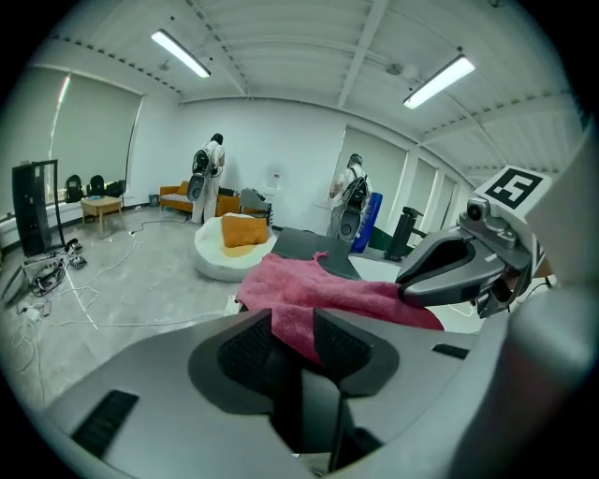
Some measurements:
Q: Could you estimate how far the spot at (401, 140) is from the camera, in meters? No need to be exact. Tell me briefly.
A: The distance between the lens and the spot at (401, 140) is 2.49 meters.
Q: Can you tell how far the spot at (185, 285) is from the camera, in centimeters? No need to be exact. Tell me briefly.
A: Relative to the camera, the spot at (185, 285) sits at a depth of 106 centimeters.
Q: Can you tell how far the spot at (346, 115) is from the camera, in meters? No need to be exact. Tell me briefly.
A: The range from the camera to the spot at (346, 115) is 2.40 meters.
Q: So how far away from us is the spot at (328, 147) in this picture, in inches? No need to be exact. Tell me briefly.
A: From where the picture was taken, the spot at (328, 147) is about 105 inches away.
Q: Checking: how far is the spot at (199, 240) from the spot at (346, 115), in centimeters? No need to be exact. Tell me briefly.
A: Between the spot at (199, 240) and the spot at (346, 115), the distance is 357 centimeters.
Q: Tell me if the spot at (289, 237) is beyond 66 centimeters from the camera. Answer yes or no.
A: no
